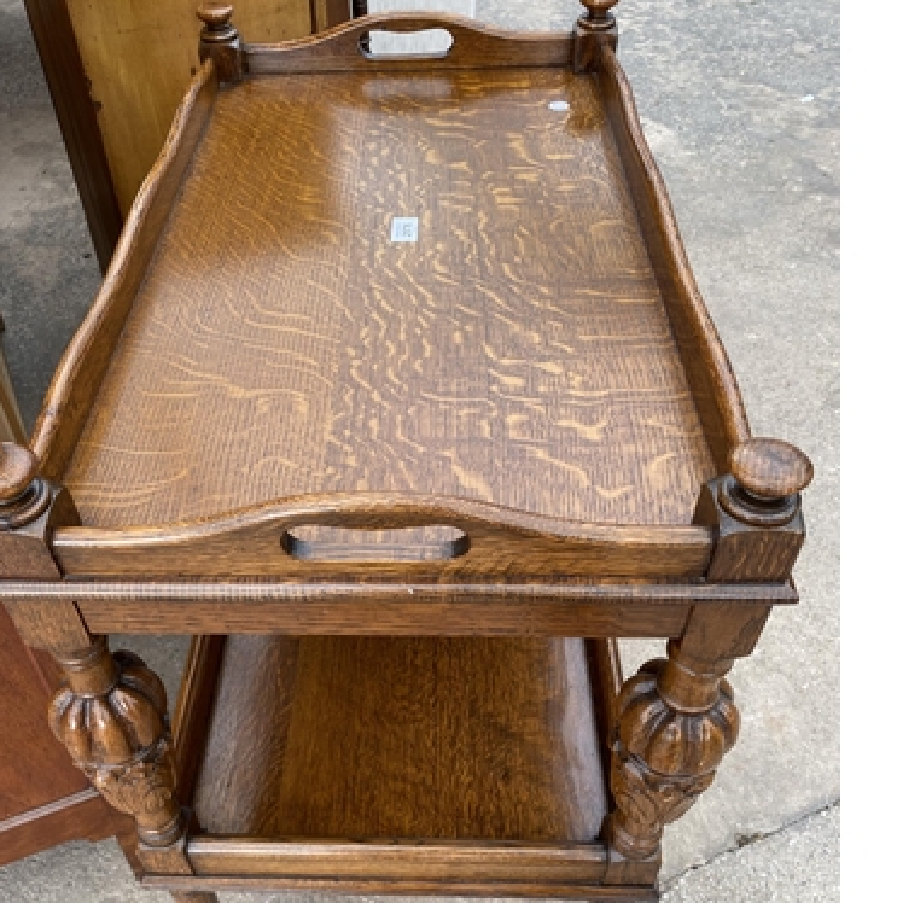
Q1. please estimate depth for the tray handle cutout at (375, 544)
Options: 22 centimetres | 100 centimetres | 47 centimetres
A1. 100 centimetres

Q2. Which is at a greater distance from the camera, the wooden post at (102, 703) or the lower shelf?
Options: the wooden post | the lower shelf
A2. the lower shelf

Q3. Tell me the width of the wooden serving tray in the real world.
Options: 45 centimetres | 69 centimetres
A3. 45 centimetres

